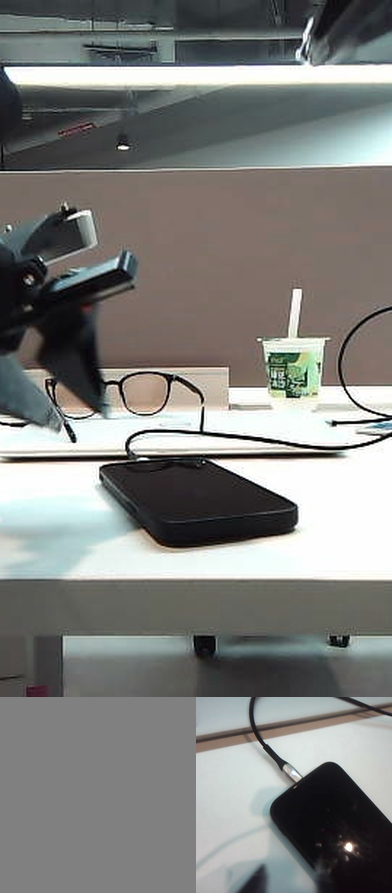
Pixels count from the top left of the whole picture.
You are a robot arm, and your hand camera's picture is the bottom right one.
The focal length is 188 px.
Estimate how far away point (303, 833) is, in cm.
15.0
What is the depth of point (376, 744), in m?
0.210
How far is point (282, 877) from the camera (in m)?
0.147
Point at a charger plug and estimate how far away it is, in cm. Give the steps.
Location: (291, 773)
Opposite edges: (263, 746), (299, 780)
Size in pixels = √((299 - 263)² + (780 - 746)²) = 50 px
Physical size ≈ 4.3 cm
Depth = focal length · physical size / size in pixels = 188 · 4.3 / 50 = 16.2 cm
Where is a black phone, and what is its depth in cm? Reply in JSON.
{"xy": [352, 836], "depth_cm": 16.1}
